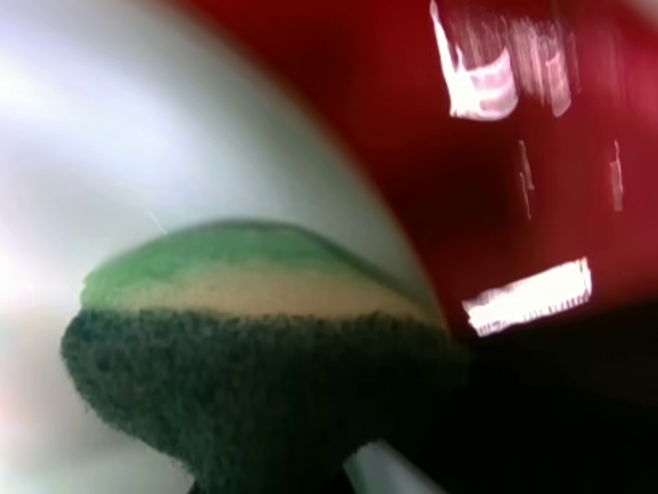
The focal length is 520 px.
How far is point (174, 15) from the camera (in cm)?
6.9
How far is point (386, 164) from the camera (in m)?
0.088
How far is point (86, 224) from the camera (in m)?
0.073
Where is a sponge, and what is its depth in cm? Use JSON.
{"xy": [253, 351], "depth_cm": 6.5}
